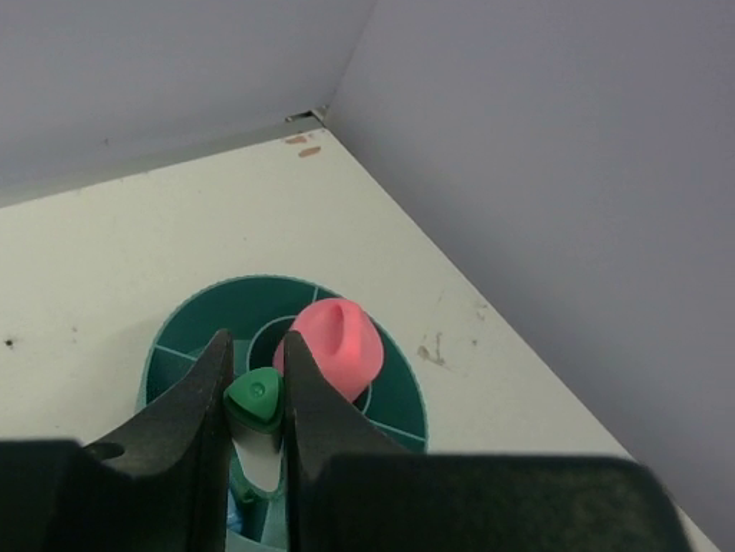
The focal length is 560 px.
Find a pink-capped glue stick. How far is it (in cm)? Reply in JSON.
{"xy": [340, 334], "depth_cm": 22.9}
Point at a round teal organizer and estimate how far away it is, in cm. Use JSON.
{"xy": [251, 306], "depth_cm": 33.2}
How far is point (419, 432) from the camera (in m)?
0.293
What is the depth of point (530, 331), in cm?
52.0
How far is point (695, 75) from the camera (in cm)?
37.7
